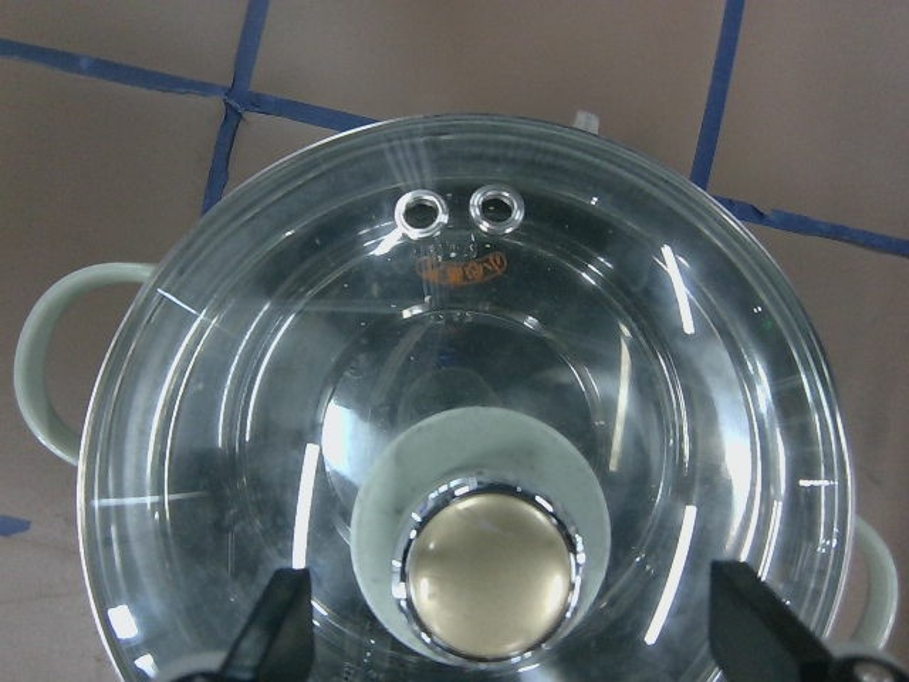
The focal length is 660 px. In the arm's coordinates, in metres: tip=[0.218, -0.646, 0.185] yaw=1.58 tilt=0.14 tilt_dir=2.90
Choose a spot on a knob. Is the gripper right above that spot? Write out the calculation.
Knob: at (492, 571)
Going straight down, the gripper lands at: (507, 583)
Error right in the image ≈ -0.005 m
Error up in the image ≈ 0.008 m
Image right, in the arm's axes = (cos(yaw), sin(yaw)) = (cos(1.58), sin(1.58)) = (-0.009, 1.000)
Image up, in the arm's axes = (-sin(yaw), cos(yaw)) = (-1.000, -0.009)
Move = error right × image right + error up × image up = -0.005 × (-0.009, 1.000) + 0.008 × (-1.000, -0.009) = (-0.008, -0.005) m
Target = tip + move = (0.218, -0.646) + (-0.008, -0.005) = (0.210, -0.651) m
Length of the move = √((-0.008)² + (-0.005)²) = 0.009 m
Lined up (within 0.02 m)? 0.009 < 0.02, so yes
